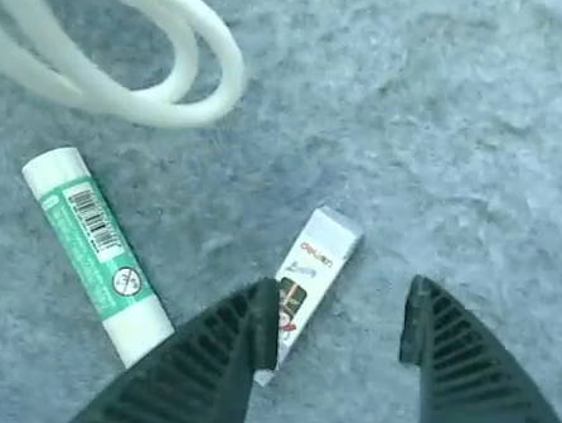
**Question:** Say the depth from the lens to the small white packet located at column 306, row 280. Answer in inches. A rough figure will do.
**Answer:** 7 in

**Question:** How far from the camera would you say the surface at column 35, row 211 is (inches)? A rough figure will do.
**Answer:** 9 in

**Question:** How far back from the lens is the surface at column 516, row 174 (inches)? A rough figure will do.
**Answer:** 7 in

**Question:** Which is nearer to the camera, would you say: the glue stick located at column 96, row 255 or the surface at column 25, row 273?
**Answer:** The glue stick located at column 96, row 255

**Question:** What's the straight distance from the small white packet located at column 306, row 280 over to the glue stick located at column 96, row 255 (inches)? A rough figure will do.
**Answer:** 3 in

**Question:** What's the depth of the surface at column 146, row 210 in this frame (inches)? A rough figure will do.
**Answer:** 8 in

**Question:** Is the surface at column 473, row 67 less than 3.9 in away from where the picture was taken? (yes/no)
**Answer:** No

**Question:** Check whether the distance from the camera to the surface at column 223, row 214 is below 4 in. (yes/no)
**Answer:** No

